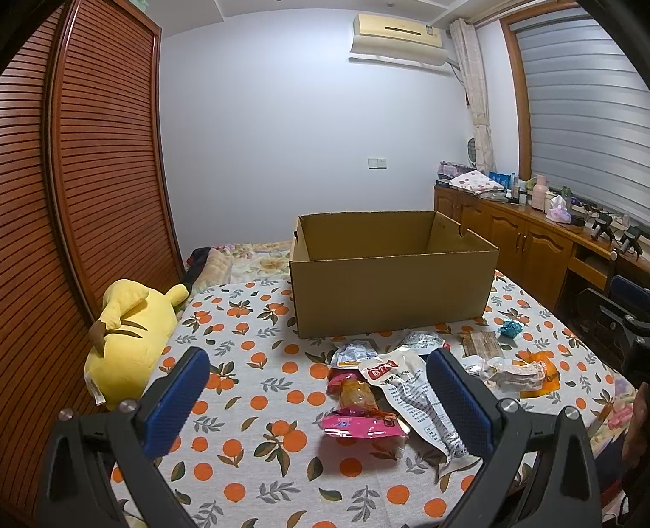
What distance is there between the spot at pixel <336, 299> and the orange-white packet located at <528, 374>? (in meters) ~0.269m
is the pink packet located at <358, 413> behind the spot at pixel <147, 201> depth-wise no
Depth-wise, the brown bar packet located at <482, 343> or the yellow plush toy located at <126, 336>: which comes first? the brown bar packet
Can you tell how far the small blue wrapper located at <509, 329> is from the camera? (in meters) ~0.308m
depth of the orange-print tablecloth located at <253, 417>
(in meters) ~0.235m
